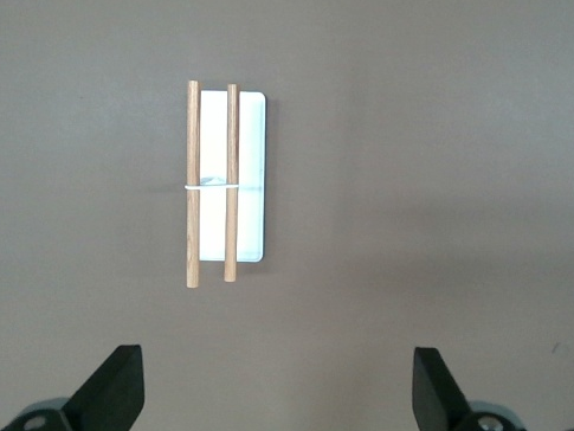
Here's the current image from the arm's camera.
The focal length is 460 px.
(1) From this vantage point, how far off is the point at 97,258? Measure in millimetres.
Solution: 682
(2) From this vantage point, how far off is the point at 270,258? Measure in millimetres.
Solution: 674
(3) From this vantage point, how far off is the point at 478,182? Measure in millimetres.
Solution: 650
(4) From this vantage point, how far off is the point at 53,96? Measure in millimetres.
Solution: 653
